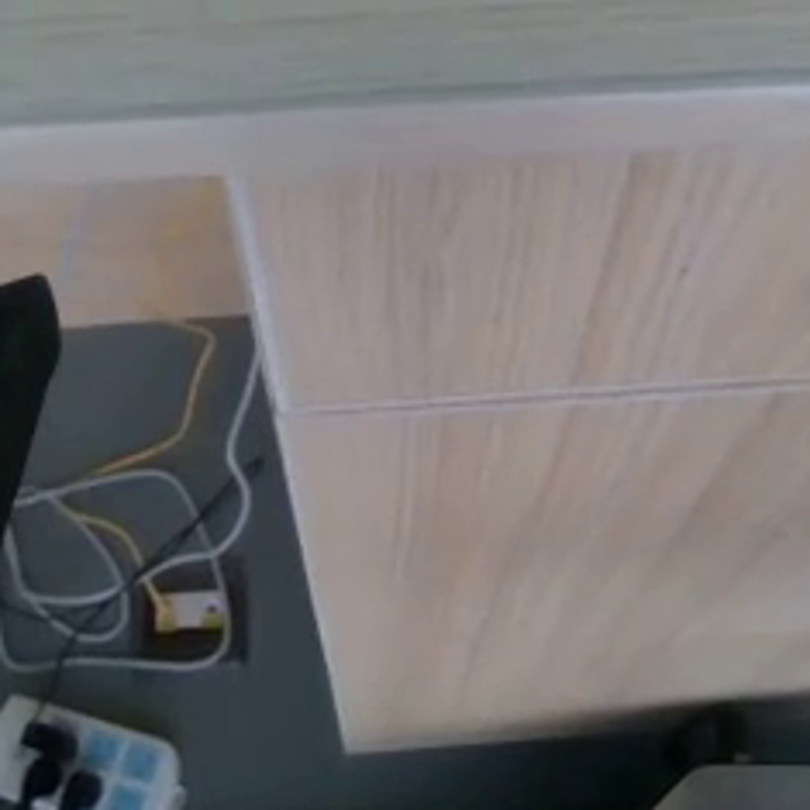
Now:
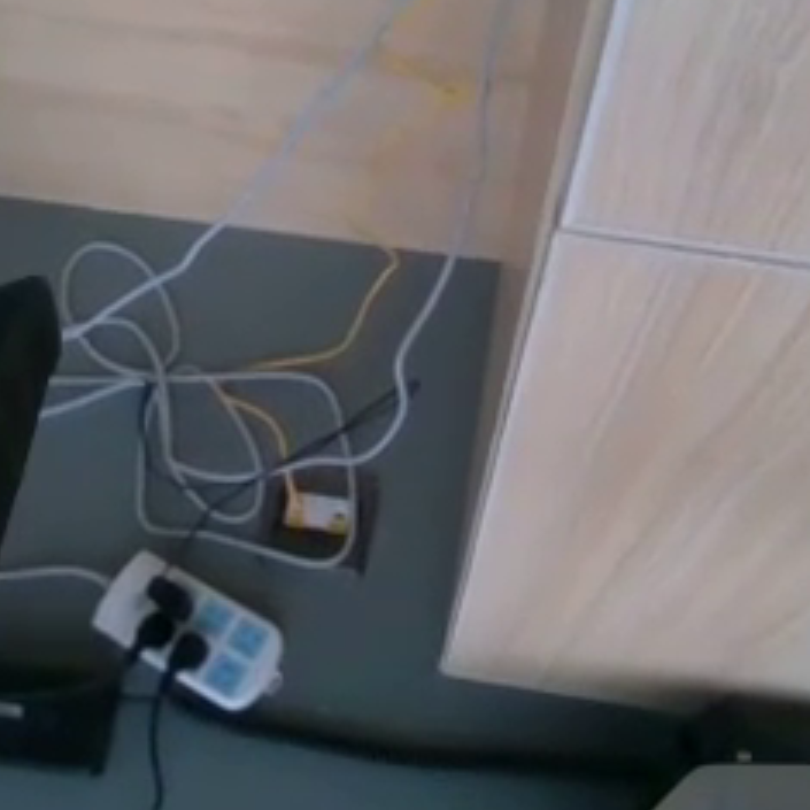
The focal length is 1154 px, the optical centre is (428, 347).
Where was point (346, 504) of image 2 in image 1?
[216, 596]
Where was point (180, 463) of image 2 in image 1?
[37, 594]
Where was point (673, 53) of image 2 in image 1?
[325, 254]
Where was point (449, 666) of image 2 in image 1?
[352, 745]
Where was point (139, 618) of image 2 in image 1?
[22, 769]
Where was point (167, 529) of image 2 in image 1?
[33, 664]
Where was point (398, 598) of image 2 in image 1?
[287, 681]
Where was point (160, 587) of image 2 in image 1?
[37, 732]
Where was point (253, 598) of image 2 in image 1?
[137, 718]
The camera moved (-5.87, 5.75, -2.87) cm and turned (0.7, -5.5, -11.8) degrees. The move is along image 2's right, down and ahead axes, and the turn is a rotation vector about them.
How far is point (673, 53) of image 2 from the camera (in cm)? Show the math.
Same point in image 1: (325, 254)
Lens distortion: small
Without the rotation = (325, 254) rotated by (-0.7, 5.5, 11.8) degrees = (455, 261)
Parallax in x = 455 - 673 = -218 px
Pixels from centre = 455 - 428 = 27 px
Depth = (focal length × move right - pixels from centre × move ahead) / parallax = (1154 × (-5.87) - 27 × (-2.87)) / (-218) = (-6773.98 - (-77.49)) / (-218) = -6696.49 / (-218) = 30.7 cm
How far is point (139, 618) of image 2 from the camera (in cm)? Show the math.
Same point in image 1: (22, 769)
Lens distortion: small
Without the rotation = (22, 769) rotated by (-0.7, 5.5, 11.8) degrees = (65, 693)
Parallax in y = 693 - 618 = 75 px
Pixels from centre = 693 - 347 = 346 px
Depth = (focal length × move down - pixels from centre × move ahead) / parallax = (1154 × 5.75 - 346 × (-2.87)) / 75 = (6635.5 - (-993.02)) / 75 = 7628.52 / 75 = 101.7 cm
